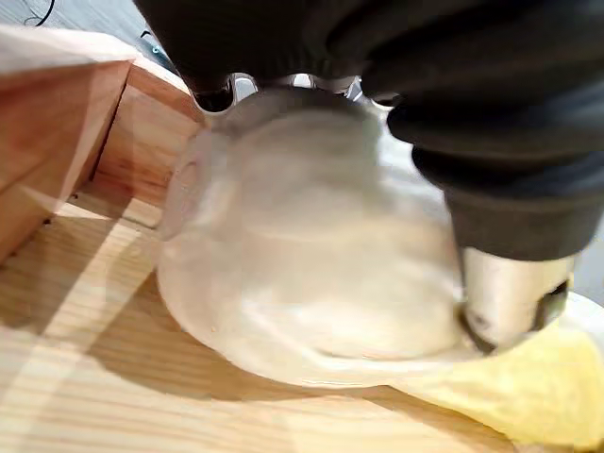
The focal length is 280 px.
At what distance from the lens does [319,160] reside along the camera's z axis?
0.227 feet

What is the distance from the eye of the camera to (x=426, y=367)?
0.078 m

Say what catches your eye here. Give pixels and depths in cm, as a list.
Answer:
- yellow-leafed napa cabbage (312, 245): 6.9 cm

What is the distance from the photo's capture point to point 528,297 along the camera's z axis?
6.6cm

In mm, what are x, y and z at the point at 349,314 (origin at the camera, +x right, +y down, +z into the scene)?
(10, 20, 70)

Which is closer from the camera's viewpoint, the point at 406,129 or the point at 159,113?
the point at 406,129

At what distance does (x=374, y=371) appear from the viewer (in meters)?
0.078

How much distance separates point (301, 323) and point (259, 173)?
0.040 m

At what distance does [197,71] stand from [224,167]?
0.080 ft

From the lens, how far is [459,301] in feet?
0.240

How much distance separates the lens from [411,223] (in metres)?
0.067

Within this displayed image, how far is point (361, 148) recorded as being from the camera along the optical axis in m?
0.068

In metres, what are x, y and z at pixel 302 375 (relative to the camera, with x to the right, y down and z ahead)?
(-0.002, 0.039, 0.080)

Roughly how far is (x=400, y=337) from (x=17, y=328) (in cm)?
10.4

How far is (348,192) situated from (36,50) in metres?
0.076

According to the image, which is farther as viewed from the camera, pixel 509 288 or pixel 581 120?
pixel 509 288

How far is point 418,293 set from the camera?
0.070 m

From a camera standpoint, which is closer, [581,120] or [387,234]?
[581,120]
